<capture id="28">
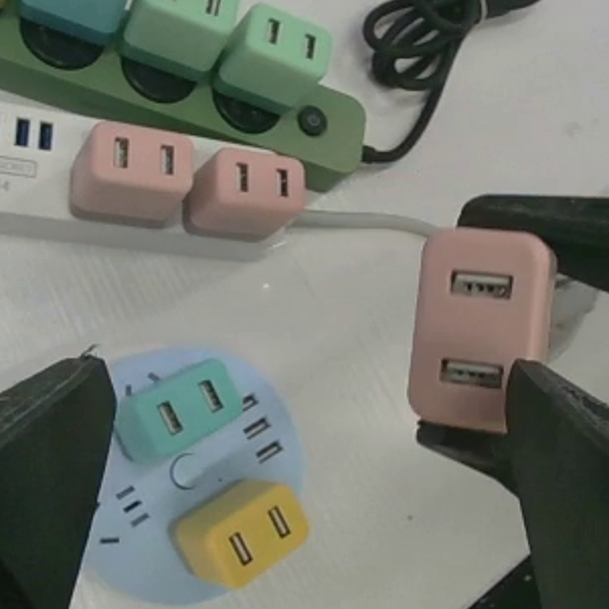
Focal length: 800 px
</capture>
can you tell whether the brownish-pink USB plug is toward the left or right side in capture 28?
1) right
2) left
1
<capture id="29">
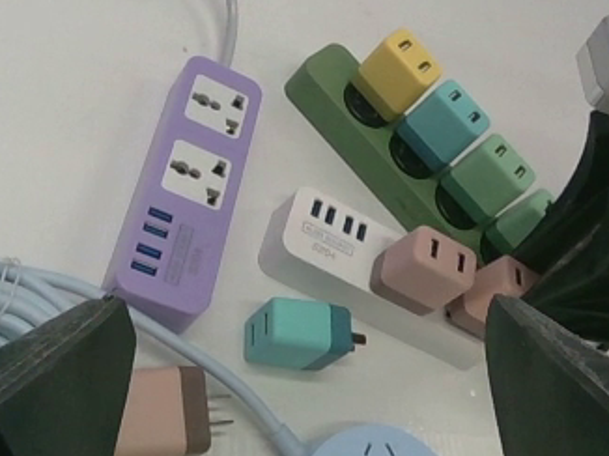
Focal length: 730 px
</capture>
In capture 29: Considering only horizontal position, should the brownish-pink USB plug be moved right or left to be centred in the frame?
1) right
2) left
2
